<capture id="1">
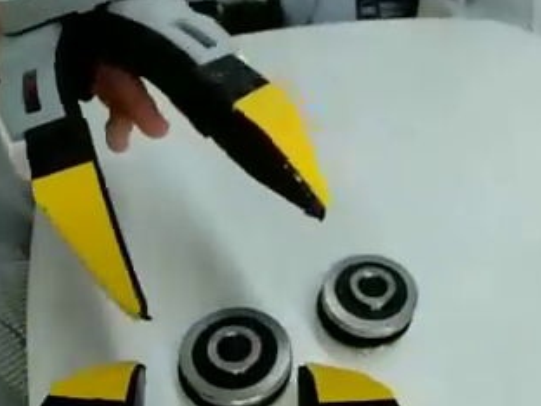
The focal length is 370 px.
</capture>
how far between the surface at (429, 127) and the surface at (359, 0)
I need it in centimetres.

Around 189.5 cm

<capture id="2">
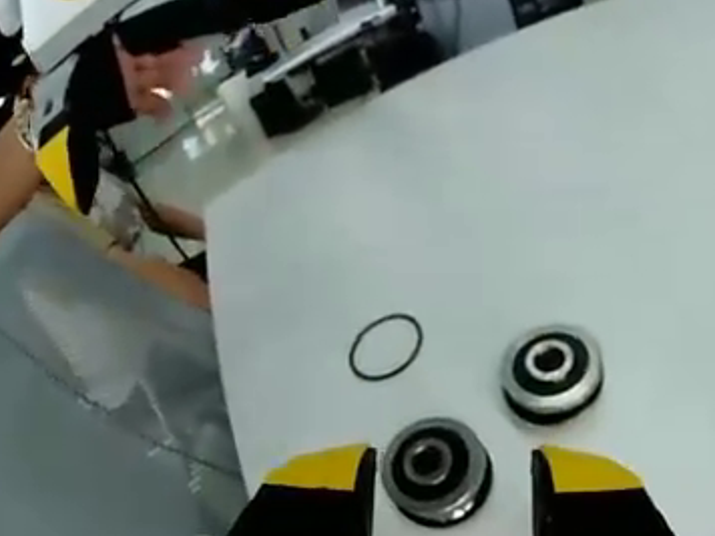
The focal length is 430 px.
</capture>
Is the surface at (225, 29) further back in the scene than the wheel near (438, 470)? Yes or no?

Yes

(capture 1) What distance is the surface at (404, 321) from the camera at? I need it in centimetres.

Around 13.4 cm

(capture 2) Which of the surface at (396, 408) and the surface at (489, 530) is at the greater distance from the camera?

The surface at (396, 408)

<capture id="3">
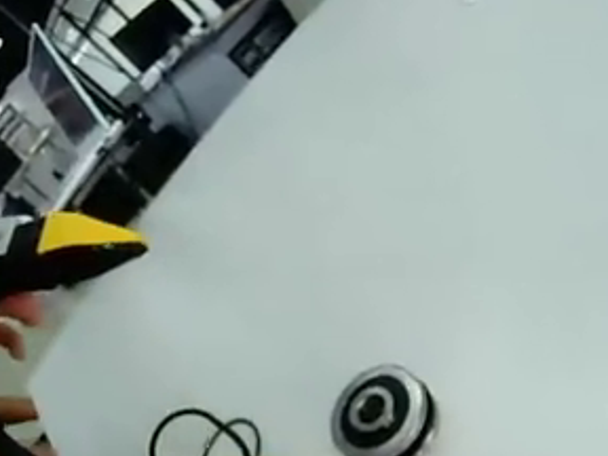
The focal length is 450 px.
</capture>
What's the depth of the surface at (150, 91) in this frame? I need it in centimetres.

Around 238.9 cm

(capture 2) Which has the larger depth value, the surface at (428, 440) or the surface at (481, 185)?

The surface at (481, 185)

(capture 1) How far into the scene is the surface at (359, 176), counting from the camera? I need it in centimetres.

Around 24.1 cm

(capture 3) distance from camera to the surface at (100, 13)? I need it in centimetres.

Around 397.5 cm

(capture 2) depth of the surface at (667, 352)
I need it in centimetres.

Around 14.4 cm

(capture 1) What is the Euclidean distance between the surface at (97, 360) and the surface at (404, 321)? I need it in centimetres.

Around 12.9 cm

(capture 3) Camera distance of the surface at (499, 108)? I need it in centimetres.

Around 27.0 cm

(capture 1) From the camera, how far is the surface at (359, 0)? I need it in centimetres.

Around 181.5 cm

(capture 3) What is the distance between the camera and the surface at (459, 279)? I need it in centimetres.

Around 20.5 cm

